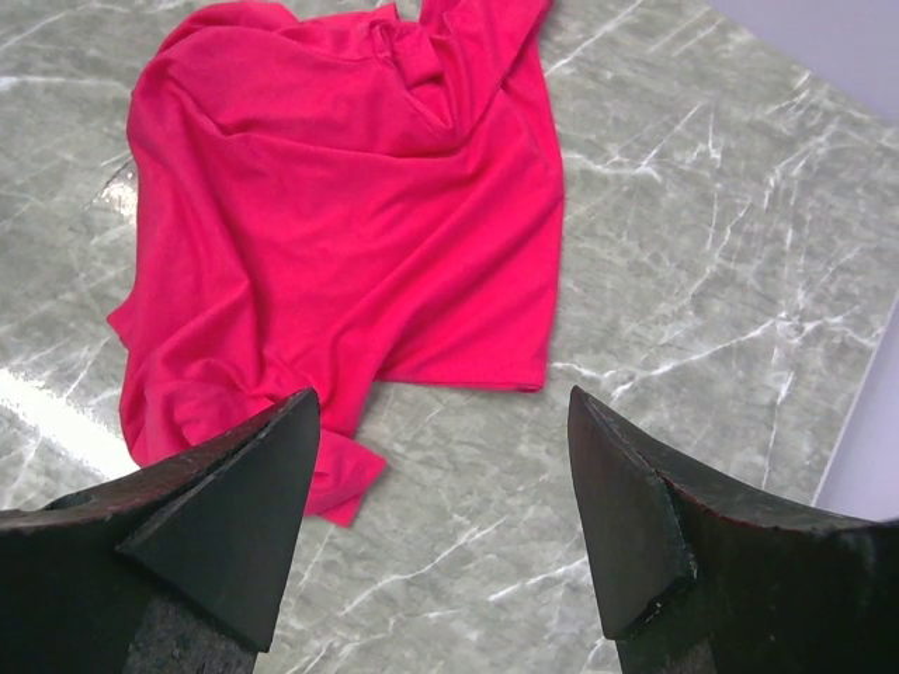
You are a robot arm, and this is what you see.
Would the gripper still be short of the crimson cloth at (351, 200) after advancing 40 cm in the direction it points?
nope
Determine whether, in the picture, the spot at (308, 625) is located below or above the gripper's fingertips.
The spot at (308, 625) appears below the gripper's fingertips in the picture.
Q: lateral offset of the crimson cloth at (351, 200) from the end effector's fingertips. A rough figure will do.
Looks like 8 cm to the left.
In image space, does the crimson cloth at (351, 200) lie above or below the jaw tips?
In the photo, the crimson cloth at (351, 200) is above the jaw tips.
